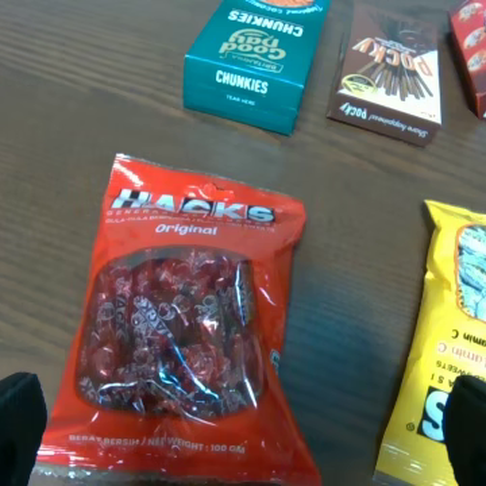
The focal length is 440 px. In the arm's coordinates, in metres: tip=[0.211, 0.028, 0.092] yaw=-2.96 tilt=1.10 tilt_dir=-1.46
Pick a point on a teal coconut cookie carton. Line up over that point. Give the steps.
Teal coconut cookie carton: pixel (247, 61)
Where the gripper would land: (208, 462)
Offset right in the picture ≈ 0.013 m
Offset up in the picture ≈ 0.229 m
Picture right, in the arm's axes = (cos(yaw), sin(yaw)) = (cos(-2.96), sin(-2.96)) = (-0.984, -0.181)
Picture up, in the arm's axes = (-sin(yaw), cos(yaw)) = (0.181, -0.984)
Move = offset right · picture right + offset up · picture up = 0.013 · (-0.984, -0.181) + 0.229 · (0.181, -0.984) = (0.029, -0.228) m
Target = tip + move = (0.211, 0.028) + (0.029, -0.228) = (0.240, -0.200) m
Distance to move = √(0.029² + (-0.228)²) = 0.230 m
Already lined up (within 0.02 m)? 0.230 ≥ 0.02, so no
